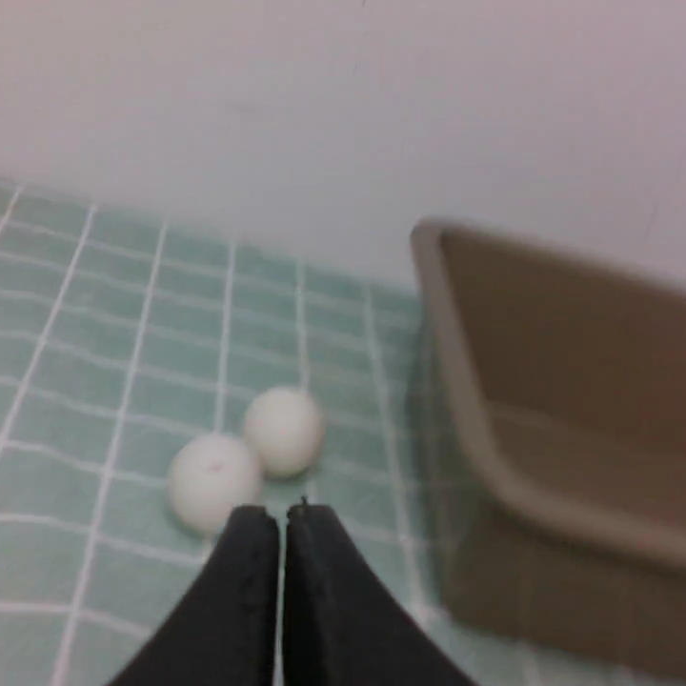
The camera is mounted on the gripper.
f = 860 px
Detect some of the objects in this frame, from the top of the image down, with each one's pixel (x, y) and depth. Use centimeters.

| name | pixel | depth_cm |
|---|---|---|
| white ball | [285, 427] | 38.7 |
| white ball | [213, 474] | 34.1 |

